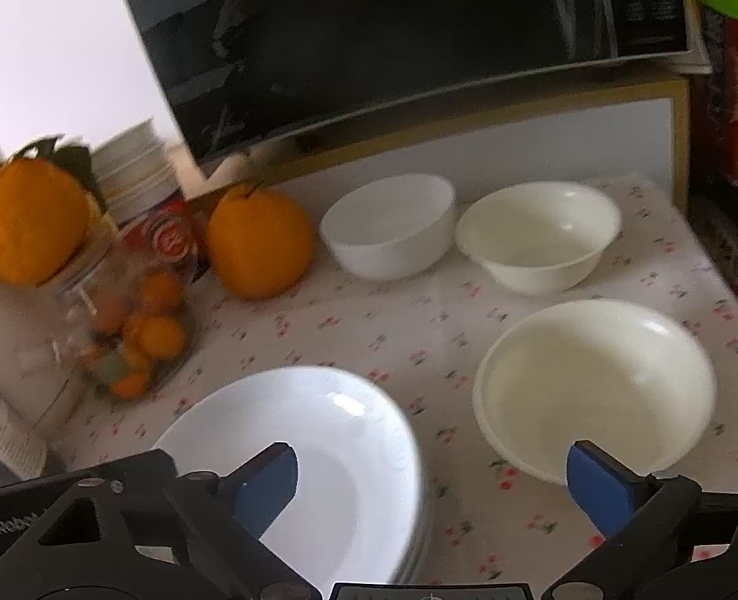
> From the camera, how far is the round cream bowl seen at (596, 383), in cm? Roughly is fine. Write numbers in words.
twenty-five centimetres
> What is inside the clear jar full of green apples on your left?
The jar doesn't hold green apples; it has small orange items in it that look like fruit.
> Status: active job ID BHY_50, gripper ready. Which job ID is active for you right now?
BHY_50
> distance from camera to the spot at (283, 251), in cm? Roughly is fine. Write numbers in words.
forty-one centimetres
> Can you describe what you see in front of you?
I see a table with a floral-patterned cover holding white plates, several pale bowls, large orange fruits and a clear jar, with a dark screen-like panel behind them and my gripper's two blue-padded fingers in the foreground.
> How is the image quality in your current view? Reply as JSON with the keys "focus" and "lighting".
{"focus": "slightly soft", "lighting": "indoor, bright at the upper left"}
